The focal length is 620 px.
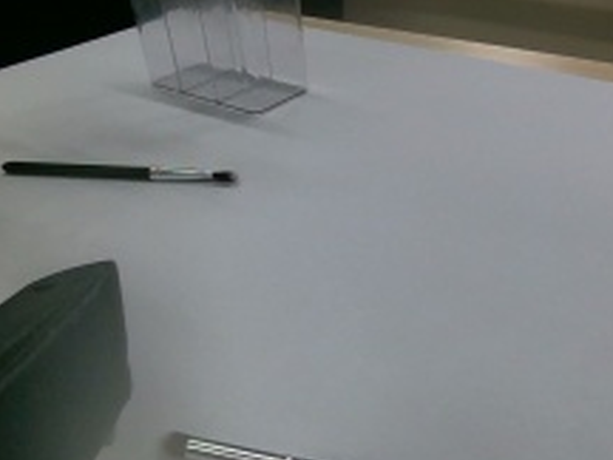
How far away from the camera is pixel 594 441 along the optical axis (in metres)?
0.194

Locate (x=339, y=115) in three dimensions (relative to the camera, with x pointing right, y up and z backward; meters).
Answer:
(0.024, 0.081, -0.436)

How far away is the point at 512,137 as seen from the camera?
38.4cm

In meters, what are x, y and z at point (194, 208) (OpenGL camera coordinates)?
(-0.061, 0.012, -0.348)

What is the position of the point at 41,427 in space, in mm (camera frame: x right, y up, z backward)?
(-29, -21, -70)

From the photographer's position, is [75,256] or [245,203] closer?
[75,256]

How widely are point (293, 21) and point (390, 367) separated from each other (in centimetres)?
29.2

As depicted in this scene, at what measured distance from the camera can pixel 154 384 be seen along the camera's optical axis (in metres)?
0.241

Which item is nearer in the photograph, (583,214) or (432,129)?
(583,214)

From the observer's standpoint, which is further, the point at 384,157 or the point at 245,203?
the point at 384,157

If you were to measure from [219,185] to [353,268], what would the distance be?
11.6 cm

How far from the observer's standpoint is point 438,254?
289 millimetres

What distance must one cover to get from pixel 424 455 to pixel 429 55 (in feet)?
1.322

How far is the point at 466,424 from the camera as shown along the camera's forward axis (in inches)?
8.13

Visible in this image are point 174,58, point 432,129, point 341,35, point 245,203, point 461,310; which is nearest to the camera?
point 461,310

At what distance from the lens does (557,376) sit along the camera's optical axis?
0.716ft

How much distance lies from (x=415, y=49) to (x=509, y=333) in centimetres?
36.4

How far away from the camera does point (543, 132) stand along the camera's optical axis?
0.387 meters

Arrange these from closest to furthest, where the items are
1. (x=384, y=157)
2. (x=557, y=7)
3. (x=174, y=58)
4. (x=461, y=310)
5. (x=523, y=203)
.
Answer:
1. (x=461, y=310)
2. (x=523, y=203)
3. (x=384, y=157)
4. (x=174, y=58)
5. (x=557, y=7)

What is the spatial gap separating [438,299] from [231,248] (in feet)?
0.356

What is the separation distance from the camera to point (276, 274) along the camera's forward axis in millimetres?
291

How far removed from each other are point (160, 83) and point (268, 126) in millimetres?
126

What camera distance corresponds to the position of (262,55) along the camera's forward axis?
1.436 feet
